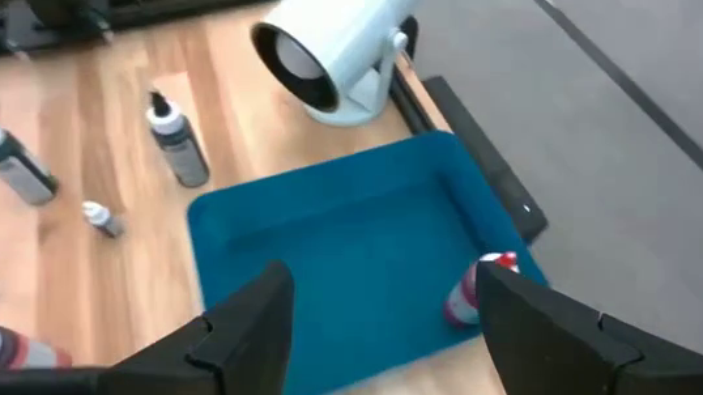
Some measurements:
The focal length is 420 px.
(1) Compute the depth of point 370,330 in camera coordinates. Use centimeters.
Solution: 36.7
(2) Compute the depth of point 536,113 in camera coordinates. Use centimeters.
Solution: 173.0
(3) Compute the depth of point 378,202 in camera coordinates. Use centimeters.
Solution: 43.9
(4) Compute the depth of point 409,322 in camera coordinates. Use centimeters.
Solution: 37.2
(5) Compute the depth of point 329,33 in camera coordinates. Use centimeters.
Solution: 36.8
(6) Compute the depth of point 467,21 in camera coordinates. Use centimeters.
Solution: 203.1
